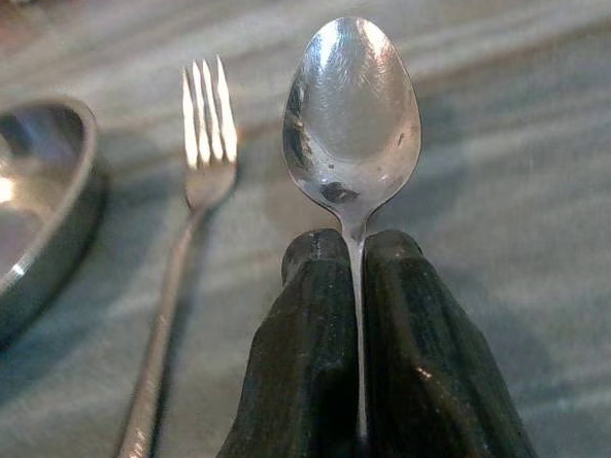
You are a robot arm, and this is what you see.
Prompt: I want to know how far the spot at (55, 346) is from the spoon at (350, 113).
Options: 5.1 cm | 11.1 cm
Response: 11.1 cm

Prompt: which is deeper the spot at (392, 25) or the spoon at (350, 113)
Options: the spoon at (350, 113) | the spot at (392, 25)
Response: the spot at (392, 25)

Prompt: In this picture, how far from the camera is the spot at (528, 270)?
Options: 19.4 cm | 9.7 cm | 38.9 cm | 78.0 cm
Response: 9.7 cm

Prompt: I'm trying to figure out how much farther back the spot at (209, 28) is than the spot at (222, 399). Any idea?
Options: 15.2 cm | 24.5 cm
Response: 15.2 cm

Prompt: Looking from the camera, how much further away is the spot at (228, 199) than the spot at (466, 197)?
Response: 2.8 cm

Prompt: what depth is the spot at (55, 346) at
Options: 21.0 cm | 35.3 cm | 7.4 cm | 12.5 cm
Response: 12.5 cm

Prompt: Could you tell me how far apart the spot at (209, 28) and the spot at (528, 270) really are?
Options: 33.2 cm | 23.0 cm
Response: 23.0 cm

